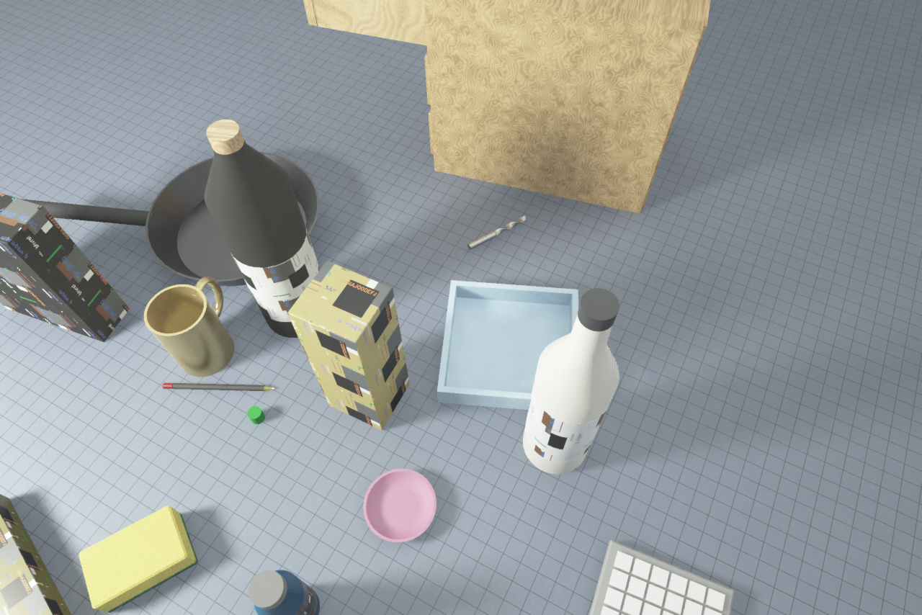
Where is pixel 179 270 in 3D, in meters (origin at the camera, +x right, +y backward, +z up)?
(-0.378, -0.847, 0.050)

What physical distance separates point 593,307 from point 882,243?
2.141 feet

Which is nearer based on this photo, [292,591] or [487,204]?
[292,591]

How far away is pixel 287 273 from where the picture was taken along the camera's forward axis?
0.715 m

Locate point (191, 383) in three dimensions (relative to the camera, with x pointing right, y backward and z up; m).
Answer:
(-0.335, -0.785, -0.095)

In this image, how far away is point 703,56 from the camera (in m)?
1.133

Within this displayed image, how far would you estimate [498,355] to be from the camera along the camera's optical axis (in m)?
0.805

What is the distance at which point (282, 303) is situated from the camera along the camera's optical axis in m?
0.756

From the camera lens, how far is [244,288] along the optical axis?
2.850 feet

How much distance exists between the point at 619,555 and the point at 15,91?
47.95 inches

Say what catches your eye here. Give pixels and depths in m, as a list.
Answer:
- sponge (137, 559): 0.646 m
- mug (198, 340): 0.736 m

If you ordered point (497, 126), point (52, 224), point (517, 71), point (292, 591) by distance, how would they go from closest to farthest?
point (292, 591) → point (52, 224) → point (517, 71) → point (497, 126)

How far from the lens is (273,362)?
80.6cm

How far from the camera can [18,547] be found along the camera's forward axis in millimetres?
649

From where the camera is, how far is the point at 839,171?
97.8 centimetres

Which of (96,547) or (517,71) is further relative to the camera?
(517,71)

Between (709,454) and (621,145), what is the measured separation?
0.409m

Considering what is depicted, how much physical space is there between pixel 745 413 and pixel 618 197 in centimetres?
34.9
